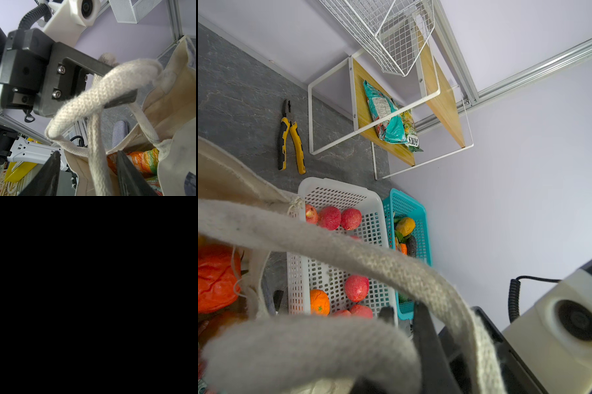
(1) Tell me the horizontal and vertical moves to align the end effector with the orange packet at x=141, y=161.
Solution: 0.135 m to the right, 0.174 m down.
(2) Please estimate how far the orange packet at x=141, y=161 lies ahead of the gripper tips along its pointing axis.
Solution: 0.110 m.
